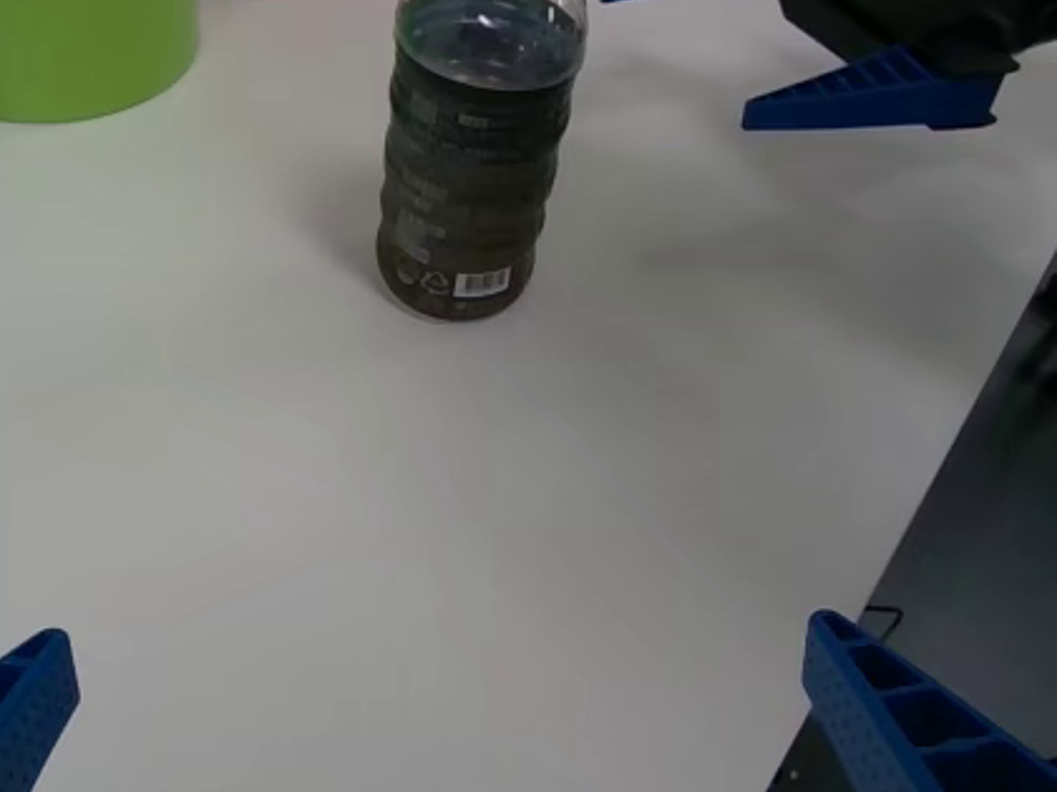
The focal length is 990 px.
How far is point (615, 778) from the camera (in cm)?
28.5
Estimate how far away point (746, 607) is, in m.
0.327
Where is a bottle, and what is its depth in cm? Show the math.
Pixel: (489, 44)
Edges: (397, 69), (572, 83)
Size in the image = √((572 - 397)² + (83 - 69)²) = 176 px
Real size ≈ 6.1 cm
Distance = focal length × real size / size in the image = 990 × 6.1 / 176 = 34.3 cm
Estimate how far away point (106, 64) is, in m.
0.461
